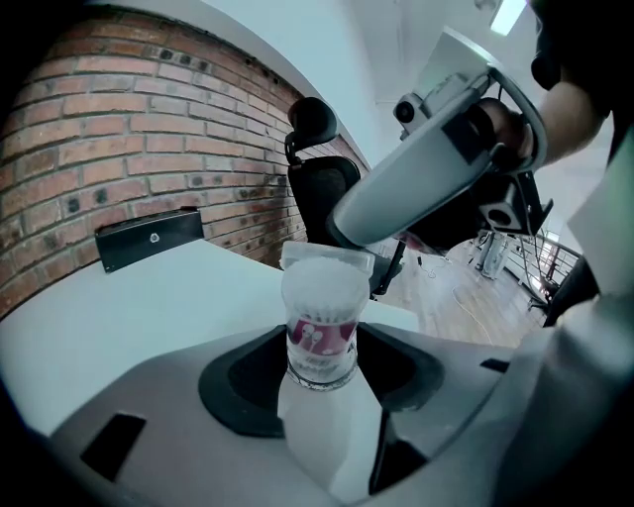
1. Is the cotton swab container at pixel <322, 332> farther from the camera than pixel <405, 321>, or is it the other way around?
Pixel <405, 321> is further away.
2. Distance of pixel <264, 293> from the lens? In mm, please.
182 mm from the camera.
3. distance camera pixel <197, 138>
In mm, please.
318 mm from the camera.
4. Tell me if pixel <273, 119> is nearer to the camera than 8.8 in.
No.
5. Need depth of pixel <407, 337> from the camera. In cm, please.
Roughly 6.0 cm from the viewpoint.
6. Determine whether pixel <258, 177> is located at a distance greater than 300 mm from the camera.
Yes.
